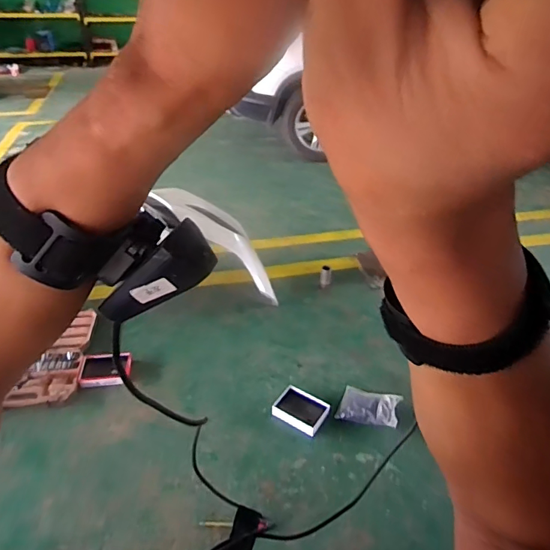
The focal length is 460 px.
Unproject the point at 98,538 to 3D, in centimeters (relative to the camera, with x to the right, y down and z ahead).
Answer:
(-54.3, 81.2, 144.5)

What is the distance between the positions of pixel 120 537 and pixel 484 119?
1.697 metres

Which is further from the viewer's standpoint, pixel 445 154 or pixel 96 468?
pixel 96 468

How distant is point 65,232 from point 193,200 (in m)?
2.485

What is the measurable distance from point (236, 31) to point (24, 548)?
1.700 metres

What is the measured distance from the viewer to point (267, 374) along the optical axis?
2.085 metres

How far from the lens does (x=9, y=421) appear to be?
178.7cm

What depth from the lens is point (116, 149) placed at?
18.0cm

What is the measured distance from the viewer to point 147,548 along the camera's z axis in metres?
1.475

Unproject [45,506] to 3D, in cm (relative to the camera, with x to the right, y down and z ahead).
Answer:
(-77.2, 77.7, 157.4)

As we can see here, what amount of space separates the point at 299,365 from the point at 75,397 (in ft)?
3.066

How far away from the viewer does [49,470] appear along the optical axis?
1.653m

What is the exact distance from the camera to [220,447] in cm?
171.1

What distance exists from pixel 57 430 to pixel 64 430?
0.025 metres

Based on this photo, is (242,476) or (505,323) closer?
(505,323)

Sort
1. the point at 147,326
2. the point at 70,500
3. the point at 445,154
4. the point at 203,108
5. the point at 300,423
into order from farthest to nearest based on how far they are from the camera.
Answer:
the point at 147,326, the point at 300,423, the point at 70,500, the point at 203,108, the point at 445,154

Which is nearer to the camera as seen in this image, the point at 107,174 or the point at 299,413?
the point at 107,174

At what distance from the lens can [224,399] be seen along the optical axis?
1.843 meters

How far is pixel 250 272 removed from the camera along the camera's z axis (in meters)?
2.293

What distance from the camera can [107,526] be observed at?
1463 mm

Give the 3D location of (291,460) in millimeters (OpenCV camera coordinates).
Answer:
(60, 666, 1673)

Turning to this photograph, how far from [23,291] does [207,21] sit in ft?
0.497

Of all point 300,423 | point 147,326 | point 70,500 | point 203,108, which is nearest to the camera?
point 203,108
